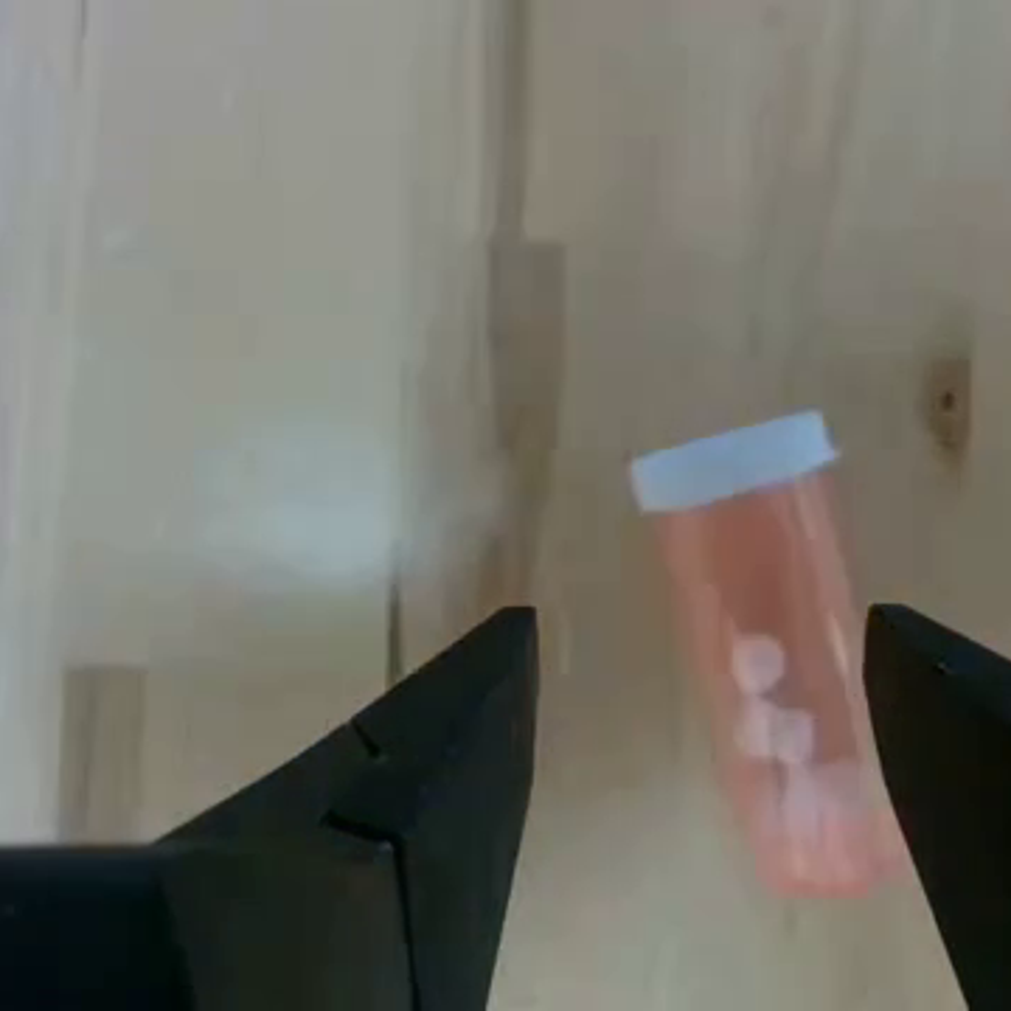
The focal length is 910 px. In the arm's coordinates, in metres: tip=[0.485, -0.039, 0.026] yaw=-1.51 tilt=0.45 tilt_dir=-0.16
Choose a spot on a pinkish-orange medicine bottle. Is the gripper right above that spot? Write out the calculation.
Pinkish-orange medicine bottle: pixel (734, 490)
Spot straight below the gripper: (692, 637)
Error right in the image: about 0.005 m
Error up in the image: about 0.022 m
Image right, in the arm's axes = (cos(yaw), sin(yaw)) = (cos(-1.51), sin(-1.51)) = (0.061, -0.998)
Image up, in the arm's axes = (-sin(yaw), cos(yaw)) = (0.998, 0.061)
Move = error right * image right + error up * image up = 0.005 * (0.061, -0.998) + 0.022 * (0.998, 0.061) = (0.022, -0.004) m
New position = tip + move = (0.485, -0.039) + (0.022, -0.004) = (0.507, -0.043) m
Distance to move = sqrt(0.022^2 + (-0.004)^2) = 0.022 m
Lined up (within 0.02 m)? 0.022 >= 0.02, so no
